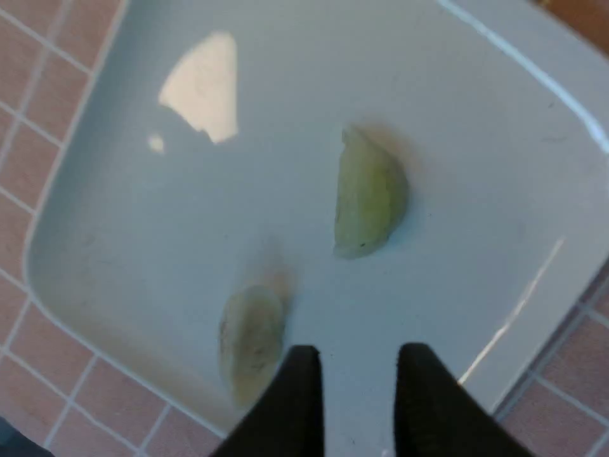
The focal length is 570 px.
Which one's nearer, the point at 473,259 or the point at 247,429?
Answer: The point at 247,429.
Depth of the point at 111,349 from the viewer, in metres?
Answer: 0.303 m.
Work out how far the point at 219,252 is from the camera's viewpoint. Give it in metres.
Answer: 0.295 m.
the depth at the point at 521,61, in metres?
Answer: 0.246 m.
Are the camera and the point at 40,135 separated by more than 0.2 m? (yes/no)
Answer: Yes.
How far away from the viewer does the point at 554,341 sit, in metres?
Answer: 0.271 m.
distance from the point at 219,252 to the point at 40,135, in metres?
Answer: 0.111 m.
